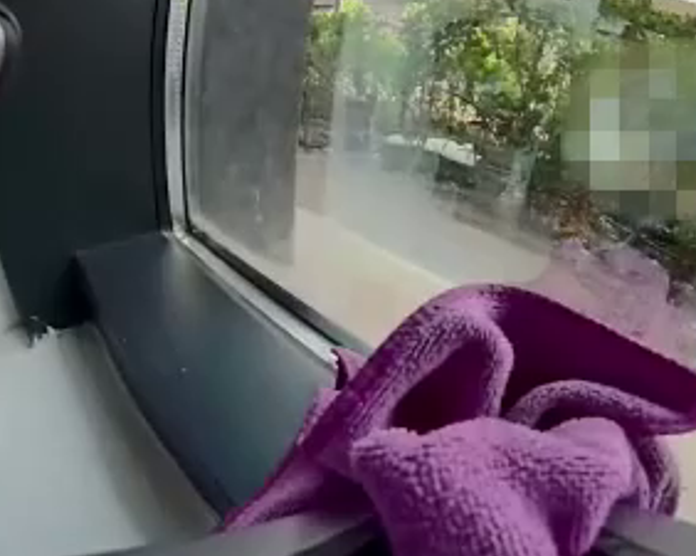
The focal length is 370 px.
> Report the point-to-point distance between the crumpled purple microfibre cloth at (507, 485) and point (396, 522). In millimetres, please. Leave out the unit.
24
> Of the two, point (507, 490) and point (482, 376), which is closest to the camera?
point (507, 490)
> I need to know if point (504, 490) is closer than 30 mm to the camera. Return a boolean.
false
